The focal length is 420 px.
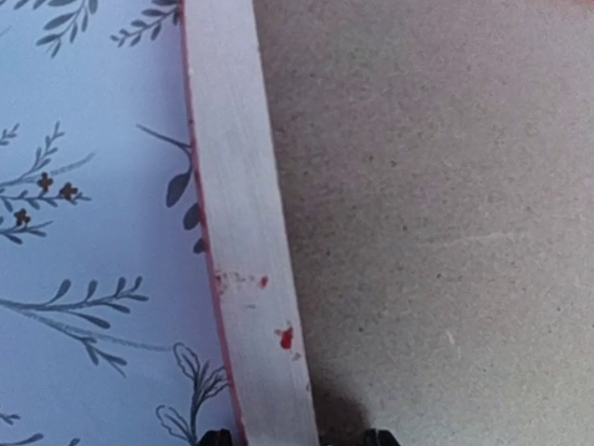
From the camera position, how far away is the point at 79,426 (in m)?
0.09

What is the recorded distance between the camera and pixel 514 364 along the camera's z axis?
4.52 inches

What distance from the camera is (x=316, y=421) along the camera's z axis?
10.0 cm

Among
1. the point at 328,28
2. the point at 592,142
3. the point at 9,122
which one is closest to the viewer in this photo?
the point at 9,122

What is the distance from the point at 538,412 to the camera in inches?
4.58

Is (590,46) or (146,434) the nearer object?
(146,434)

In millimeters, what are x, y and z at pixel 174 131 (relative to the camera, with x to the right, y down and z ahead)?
(-30, -22, 99)

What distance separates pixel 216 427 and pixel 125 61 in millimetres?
94

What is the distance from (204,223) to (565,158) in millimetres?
120

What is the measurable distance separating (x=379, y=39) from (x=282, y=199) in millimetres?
55

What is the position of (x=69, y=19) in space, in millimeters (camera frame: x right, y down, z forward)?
(-60, -54, 92)

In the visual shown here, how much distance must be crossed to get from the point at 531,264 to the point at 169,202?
0.11 metres

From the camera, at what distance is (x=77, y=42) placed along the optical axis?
93 millimetres

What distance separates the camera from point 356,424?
0.10 meters

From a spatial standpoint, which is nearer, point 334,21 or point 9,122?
point 9,122

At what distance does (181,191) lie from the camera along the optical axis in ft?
0.32

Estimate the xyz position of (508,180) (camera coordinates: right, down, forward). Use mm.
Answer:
(65, -13, 119)

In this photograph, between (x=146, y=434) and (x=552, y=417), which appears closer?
(x=146, y=434)

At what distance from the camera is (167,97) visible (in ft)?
0.32

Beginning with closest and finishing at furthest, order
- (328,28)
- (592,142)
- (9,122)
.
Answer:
(9,122) < (328,28) < (592,142)

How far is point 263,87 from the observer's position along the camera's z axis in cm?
9.8

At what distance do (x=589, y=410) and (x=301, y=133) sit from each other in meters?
0.14

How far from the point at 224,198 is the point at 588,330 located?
0.13m
